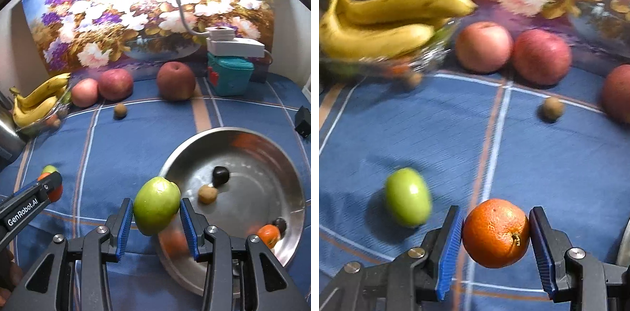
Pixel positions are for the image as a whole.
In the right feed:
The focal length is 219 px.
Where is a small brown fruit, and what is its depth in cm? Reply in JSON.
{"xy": [552, 108], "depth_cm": 23.6}
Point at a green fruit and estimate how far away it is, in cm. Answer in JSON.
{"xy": [407, 202], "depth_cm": 15.8}
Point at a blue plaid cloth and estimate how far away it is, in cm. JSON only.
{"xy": [561, 153], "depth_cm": 22.9}
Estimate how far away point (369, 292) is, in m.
0.06
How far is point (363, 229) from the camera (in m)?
0.17
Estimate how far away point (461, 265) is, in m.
0.17
